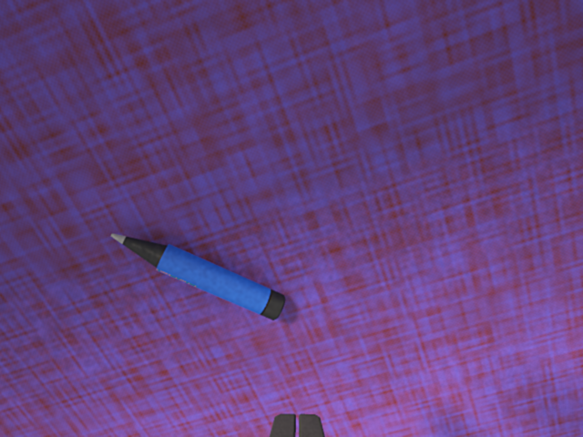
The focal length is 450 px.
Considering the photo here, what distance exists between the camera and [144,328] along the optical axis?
250 mm

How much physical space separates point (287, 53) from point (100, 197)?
0.11 m

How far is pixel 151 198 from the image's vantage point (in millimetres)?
219

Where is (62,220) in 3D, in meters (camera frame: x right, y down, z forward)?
(-0.113, 0.001, 0.225)

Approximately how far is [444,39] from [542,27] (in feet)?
0.13

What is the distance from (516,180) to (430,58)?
73 mm

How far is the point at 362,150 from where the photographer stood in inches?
8.21

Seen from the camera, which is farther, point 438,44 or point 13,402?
point 13,402

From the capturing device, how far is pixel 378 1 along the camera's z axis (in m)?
0.18

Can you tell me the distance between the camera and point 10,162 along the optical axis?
213mm

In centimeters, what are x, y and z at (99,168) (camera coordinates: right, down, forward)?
(-9.0, -2.3, 21.4)

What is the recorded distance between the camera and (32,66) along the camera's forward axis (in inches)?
7.69

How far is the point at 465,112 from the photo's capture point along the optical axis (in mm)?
201

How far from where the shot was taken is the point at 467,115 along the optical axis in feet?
0.66

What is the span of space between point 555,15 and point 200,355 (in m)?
0.24
